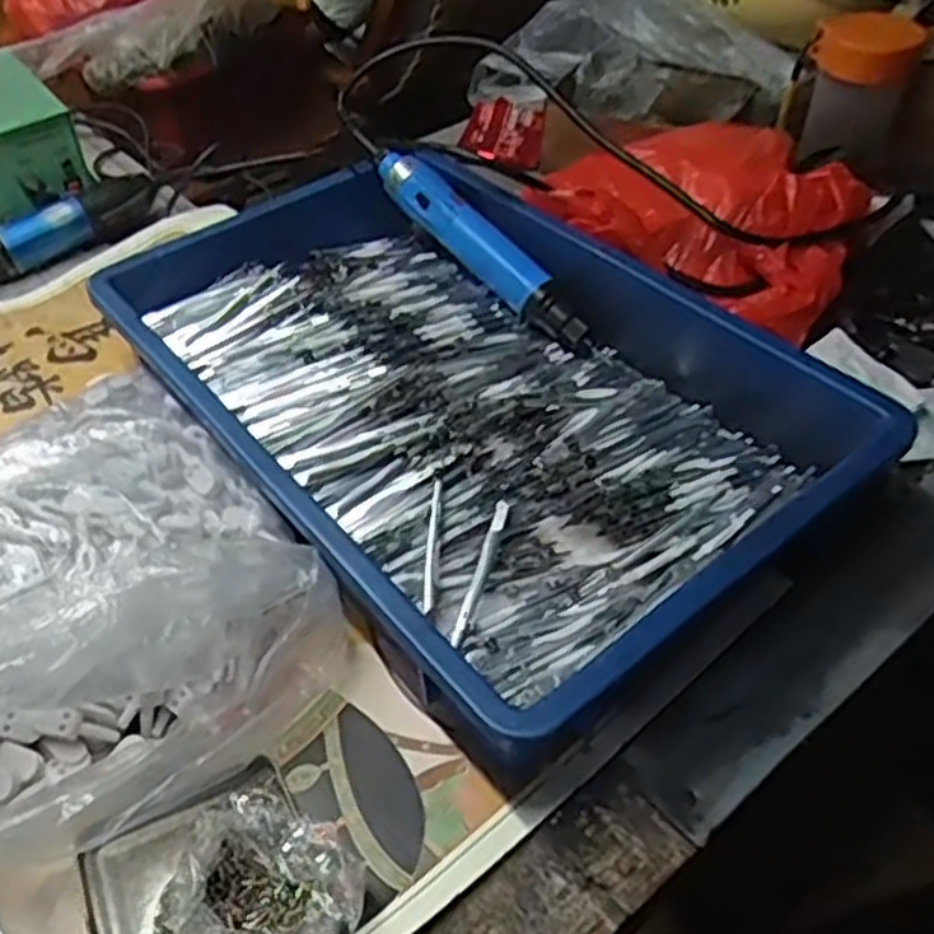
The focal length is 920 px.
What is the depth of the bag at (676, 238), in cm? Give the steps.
Endpoints: (545, 175), (818, 321)
Physical size ≈ 21.5 cm
Apparent size = √((818 − 545)² + (321 − 175)²) = 310 px
Depth = focal length × physical size ÷ apparent size = 920 × 21.5 ÷ 310 = 63.8 cm
